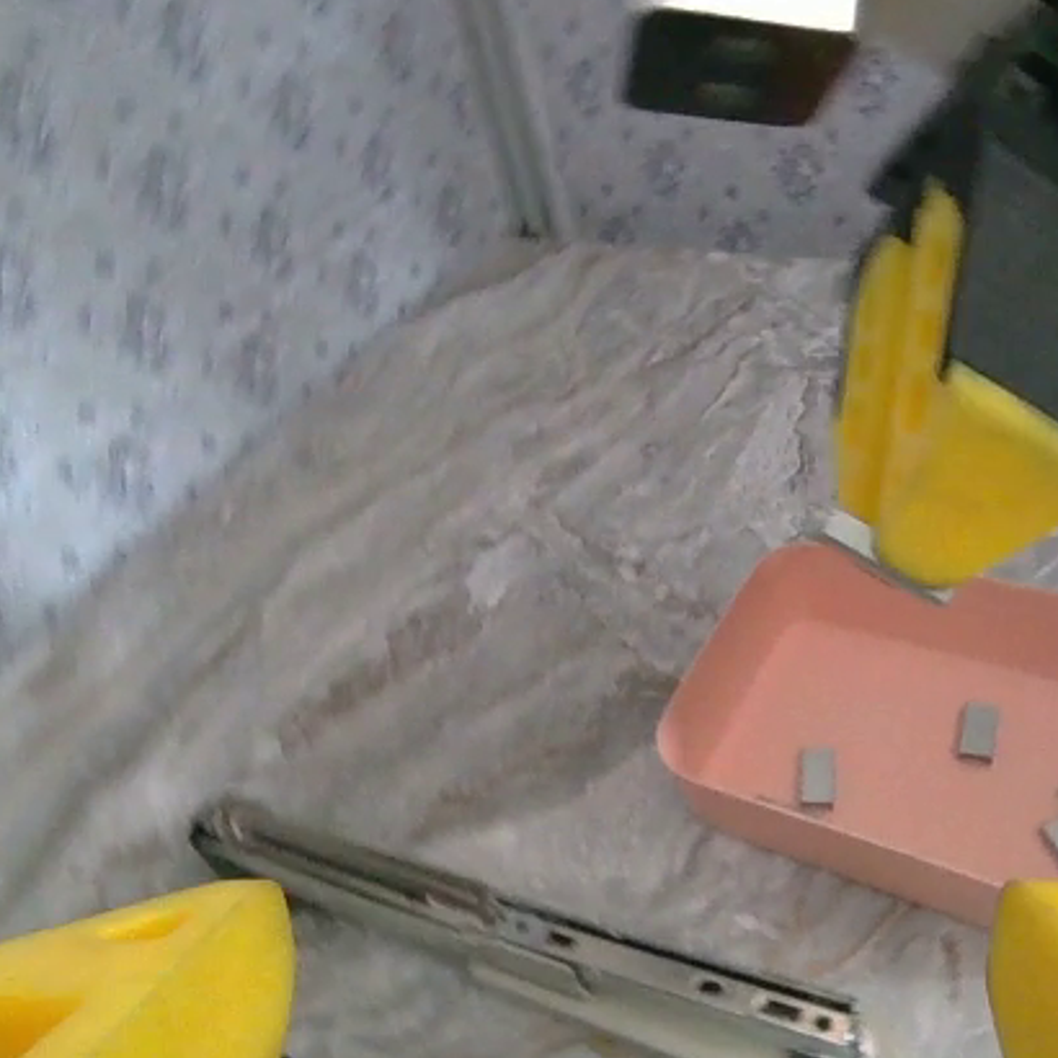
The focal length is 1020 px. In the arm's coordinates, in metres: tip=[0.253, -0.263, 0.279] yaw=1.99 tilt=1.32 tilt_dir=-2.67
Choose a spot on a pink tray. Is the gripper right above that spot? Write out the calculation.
Pink tray: at (896, 687)
Where the gripper would land: below the picture
Offset right in the picture ≈ 0.056 m
Offset up in the picture ≈ 0.246 m
Picture right, in the arm's axes = (cos(yaw), sin(yaw)) = (cos(1.99), sin(1.99)) = (-0.407, 0.913)
Picture up, in the arm's axes = (-sin(yaw), cos(yaw)) = (-0.913, -0.407)
Move = offset right * picture right + offset up * picture up = 0.056 * (-0.407, 0.913) + 0.246 * (-0.913, -0.407) = (-0.247, -0.049) m
New position = tip + move = (0.253, -0.263) + (-0.247, -0.049) = (0.006, -0.312) m
Length of the move = sqrt((-0.247)^2 + (-0.049)^2) = 0.252 m
Lined up (within 0.02 m)? 0.252 >= 0.02, so no
